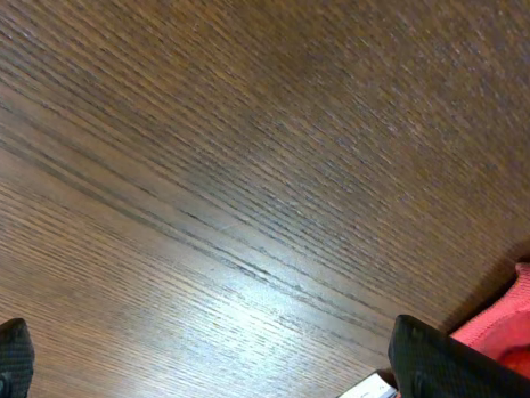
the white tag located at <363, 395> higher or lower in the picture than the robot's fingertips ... lower
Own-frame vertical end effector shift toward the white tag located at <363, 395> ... down
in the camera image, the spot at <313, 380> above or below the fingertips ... below
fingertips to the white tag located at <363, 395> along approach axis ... 62 millimeters
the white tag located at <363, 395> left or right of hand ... right
